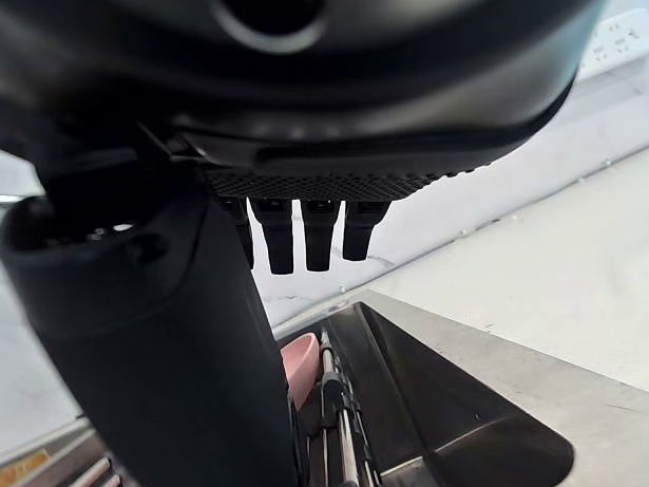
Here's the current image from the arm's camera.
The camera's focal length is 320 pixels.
the point at 611,170 z-depth	52.8 cm
the point at 190,364 z-depth	5.7 cm
the point at 574,156 z-depth	53.7 cm
the point at 594,86 z-depth	53.3 cm
the point at 324,276 z-depth	57.0 cm
